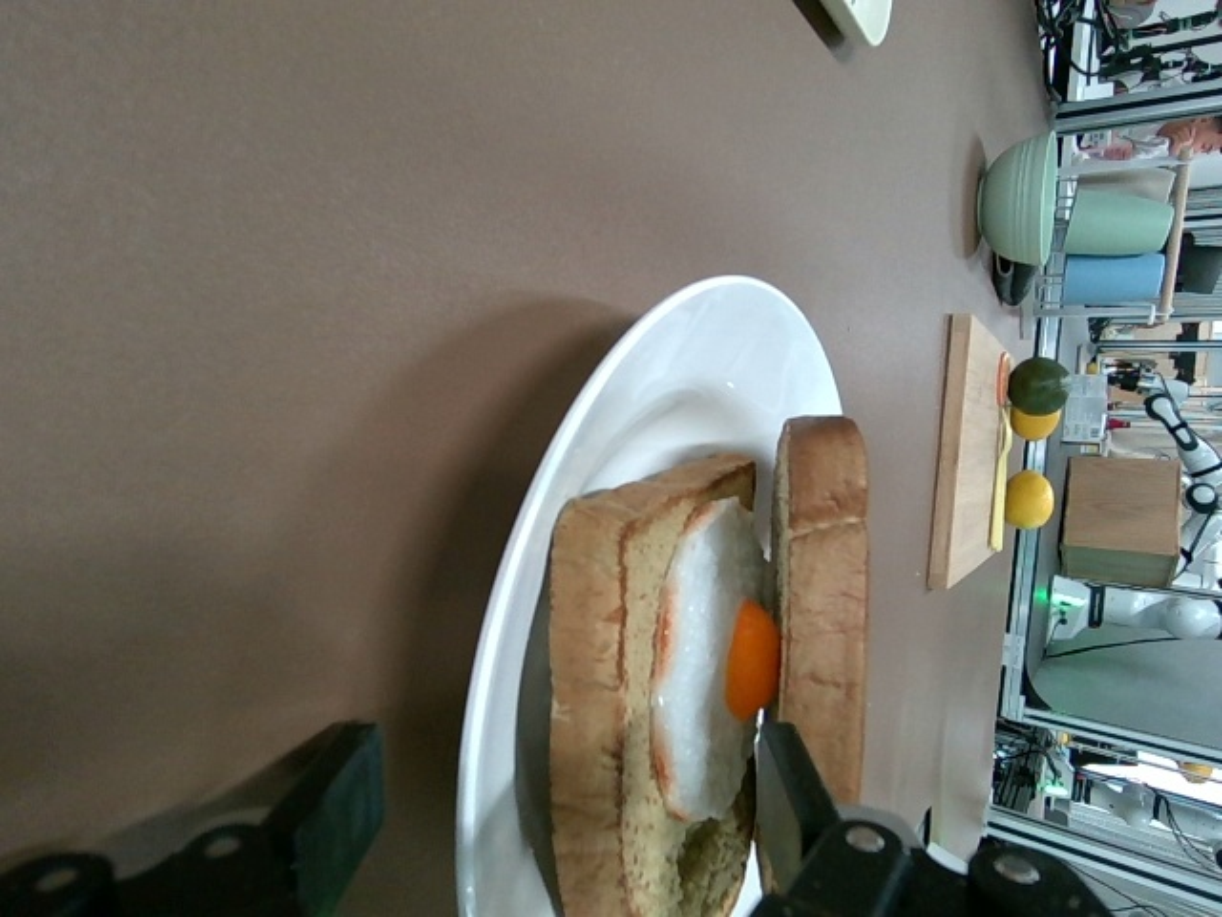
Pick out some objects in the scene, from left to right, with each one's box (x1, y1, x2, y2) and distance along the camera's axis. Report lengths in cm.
- white oval plate: [456, 277, 840, 917]; 21.8 cm
- fried egg: [651, 499, 766, 821]; 18.8 cm
- wooden cutting board: [928, 313, 1006, 588]; 66.7 cm
- light green bowl: [978, 132, 1056, 267]; 66.8 cm
- yellow lemon: [1004, 470, 1054, 529]; 95.9 cm
- green avocado: [1008, 357, 1069, 416]; 83.0 cm
- yellow lemon: [1010, 407, 1062, 441]; 90.7 cm
- light green bowl: [1064, 189, 1174, 256]; 92.9 cm

